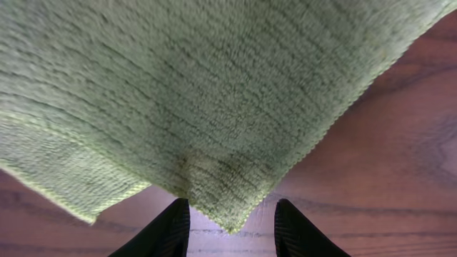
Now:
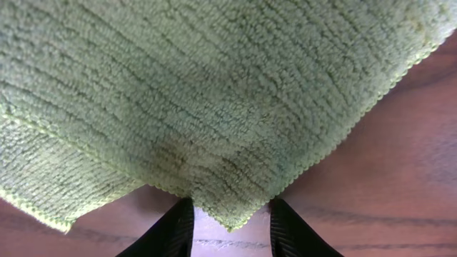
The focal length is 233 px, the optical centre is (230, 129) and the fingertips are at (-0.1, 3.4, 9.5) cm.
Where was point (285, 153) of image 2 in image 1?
[272, 154]
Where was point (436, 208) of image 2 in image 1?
[415, 199]
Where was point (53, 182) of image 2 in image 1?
[81, 182]
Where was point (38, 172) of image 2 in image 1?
[70, 174]
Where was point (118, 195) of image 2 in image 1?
[133, 191]
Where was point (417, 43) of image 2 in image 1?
[377, 58]
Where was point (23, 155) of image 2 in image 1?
[59, 161]
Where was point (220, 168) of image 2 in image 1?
[217, 169]
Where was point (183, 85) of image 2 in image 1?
[183, 100]
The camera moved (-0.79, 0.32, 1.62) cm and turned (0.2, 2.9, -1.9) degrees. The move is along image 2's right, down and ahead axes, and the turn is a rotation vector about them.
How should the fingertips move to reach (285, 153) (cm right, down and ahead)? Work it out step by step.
Same point in image 1: (272, 154)
Lens distortion: small
Corrected for the turn = (272, 154) rotated by (-0.2, -2.9, 1.9) degrees = (259, 156)
Shift in x = 259 - 285 = -26 px
Pixels from centre = 259 - 230 = 29 px
Depth = (focal length · move right - pixels from centre · move ahead) / shift = (233 · (-0.79) - 29 · 1.62) / (-26) = (-184.07 - 46.98) / (-26) = -231.05 / (-26) = 8.9 cm
Right of the camera = (x - centre x) · depth / focal length = (285 - 230) · 8.9 / 233 = 2.1 cm
Down from the camera = (y - centre y) · depth / focal length = (153 - 129) · 8.9 / 233 = 0.9 cm
Offset = (right, down, depth) - fingertips = (2.1, 0.9, 8.9) - (-0.1, 3.4, 9.5) = (2.2, -2.5, -0.6) cm
Between the fingers? no
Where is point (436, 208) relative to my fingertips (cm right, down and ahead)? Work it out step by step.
Same point in image 1: (415, 199)
Lens distortion: small
Corrected for the turn = (415, 199) rotated by (-0.2, -2.9, 1.9) degrees = (394, 203)
Shift in x = 394 - 436 = -42 px
Pixels from centre = 394 - 230 = 164 px
Depth = (focal length · move right - pixels from centre · move ahead) / shift = (233 · (-0.79) - 164 · 1.62) / (-42) = (-184.07 - 265.68) / (-42) = -449.75 / (-42) = 10.7 cm
Right of the camera ≈ 9.6 cm
Down from the camera ≈ 3.7 cm
Offset = (right, down, depth) - fingertips = (9.6, 3.7, 10.7) - (-0.1, 3.4, 9.5) = (9.7, 0.3, 1.2) cm
Between the fingers? no
